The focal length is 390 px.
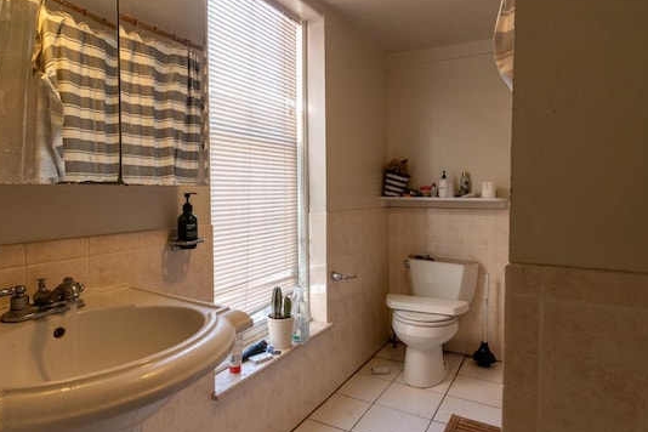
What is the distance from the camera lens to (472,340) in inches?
122

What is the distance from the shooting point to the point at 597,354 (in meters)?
0.62

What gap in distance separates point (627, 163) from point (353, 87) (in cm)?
228

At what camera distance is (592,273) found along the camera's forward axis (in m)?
0.62

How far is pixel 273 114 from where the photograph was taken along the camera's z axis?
85.7 inches

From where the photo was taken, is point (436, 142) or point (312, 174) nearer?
point (312, 174)

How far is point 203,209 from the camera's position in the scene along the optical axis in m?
1.54

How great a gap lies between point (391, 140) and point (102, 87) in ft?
8.25

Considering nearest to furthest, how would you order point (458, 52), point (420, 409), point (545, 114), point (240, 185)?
1. point (545, 114)
2. point (240, 185)
3. point (420, 409)
4. point (458, 52)

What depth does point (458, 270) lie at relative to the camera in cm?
290

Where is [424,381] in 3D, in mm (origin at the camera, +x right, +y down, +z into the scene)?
(634, 1055, 2592)

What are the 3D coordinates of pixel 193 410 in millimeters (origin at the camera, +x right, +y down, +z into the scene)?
(-493, 731, 1481)

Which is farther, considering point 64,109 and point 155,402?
point 64,109

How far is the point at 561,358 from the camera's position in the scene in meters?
0.64

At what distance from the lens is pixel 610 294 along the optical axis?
611 mm

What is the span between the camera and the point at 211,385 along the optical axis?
156 cm

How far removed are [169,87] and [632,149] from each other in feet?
4.28

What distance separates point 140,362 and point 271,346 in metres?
1.39

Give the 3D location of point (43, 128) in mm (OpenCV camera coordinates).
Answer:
(-759, -238, 1014)

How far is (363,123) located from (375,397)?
6.01 ft

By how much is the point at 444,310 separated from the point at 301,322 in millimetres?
998

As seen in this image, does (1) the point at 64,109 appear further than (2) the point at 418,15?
No

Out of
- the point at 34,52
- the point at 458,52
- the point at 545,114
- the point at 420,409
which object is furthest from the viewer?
the point at 458,52
